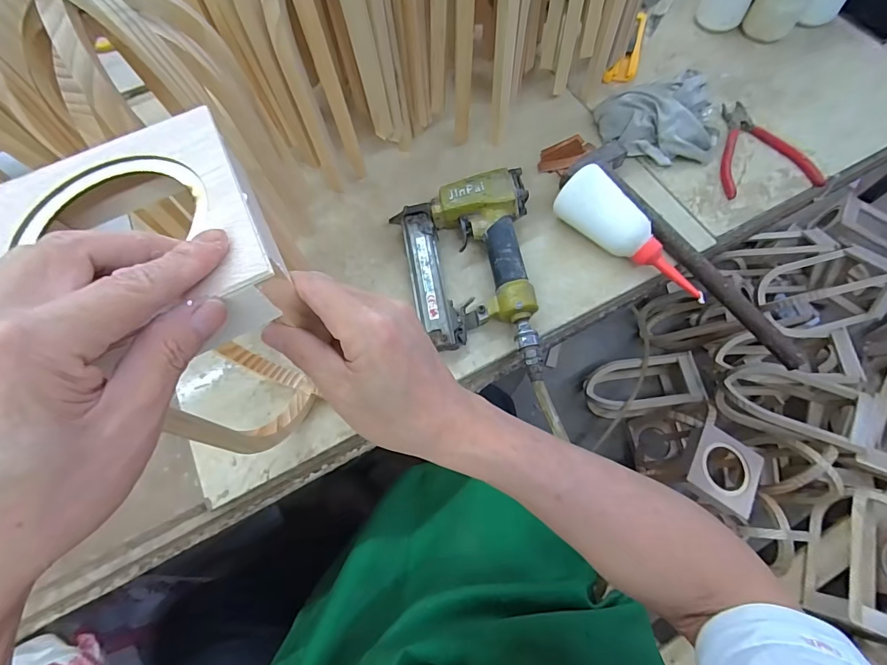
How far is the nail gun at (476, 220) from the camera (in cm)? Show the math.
Opposite edges: (468, 177), (532, 381)
True size across the line of sight: about 22.7 cm
Size in pixels = sqrt((532 - 468)^2 + (381 - 177)^2) = 214 px
Focal length: about 410 px
Distance from the camera = focal length * true size / size in pixels = 410 * 22.7 / 214 = 43.5 cm
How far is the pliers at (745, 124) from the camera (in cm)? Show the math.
Opposite edges: (719, 179), (826, 179)
True size across the line of sight: about 13.1 cm
Size in pixels = 826 - 719 = 107 px
Distance from the camera = focal length * true size / size in pixels = 410 * 13.1 / 107 = 50.2 cm
